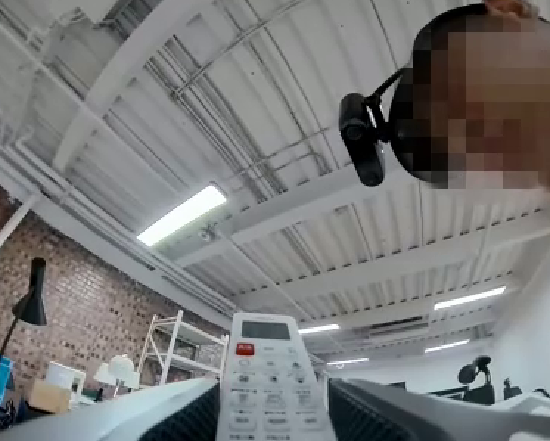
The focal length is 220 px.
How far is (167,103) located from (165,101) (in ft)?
0.095

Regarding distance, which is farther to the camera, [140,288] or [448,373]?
[448,373]

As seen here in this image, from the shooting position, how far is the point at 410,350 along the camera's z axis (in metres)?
4.379

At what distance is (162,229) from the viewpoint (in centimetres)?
203.4

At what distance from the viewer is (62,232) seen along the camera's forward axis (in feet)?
6.862

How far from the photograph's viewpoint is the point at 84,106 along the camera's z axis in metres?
1.415

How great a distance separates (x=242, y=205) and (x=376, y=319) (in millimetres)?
3581

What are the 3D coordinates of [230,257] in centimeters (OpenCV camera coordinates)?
(-65.9, 53.7, 325.8)

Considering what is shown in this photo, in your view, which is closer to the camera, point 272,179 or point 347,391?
point 347,391

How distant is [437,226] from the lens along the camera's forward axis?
2530 mm

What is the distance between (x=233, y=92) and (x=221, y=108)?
6.89 inches

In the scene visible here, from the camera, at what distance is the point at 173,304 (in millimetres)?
3114

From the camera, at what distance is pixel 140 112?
1.882 meters

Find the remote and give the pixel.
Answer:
[272,419]

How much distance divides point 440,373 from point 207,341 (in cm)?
522.7

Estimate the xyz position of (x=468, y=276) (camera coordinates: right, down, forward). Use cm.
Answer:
(343.6, 81.7, 319.1)

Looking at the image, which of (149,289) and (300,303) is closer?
(149,289)

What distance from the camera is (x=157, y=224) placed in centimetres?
199.4
